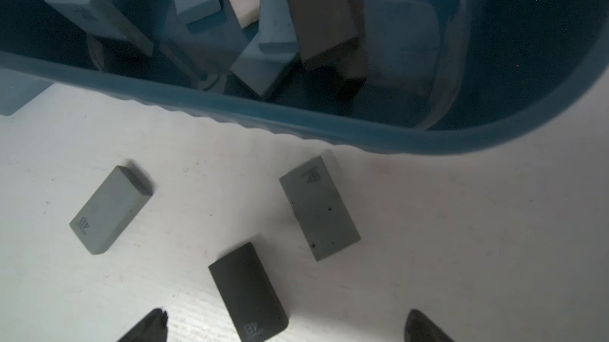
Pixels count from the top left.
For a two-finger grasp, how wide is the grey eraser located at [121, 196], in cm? 2.6 centimetres
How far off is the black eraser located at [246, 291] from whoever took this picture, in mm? 132 millimetres
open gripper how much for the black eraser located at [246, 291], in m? 0.026 metres
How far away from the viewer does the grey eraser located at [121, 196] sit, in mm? 148 millimetres
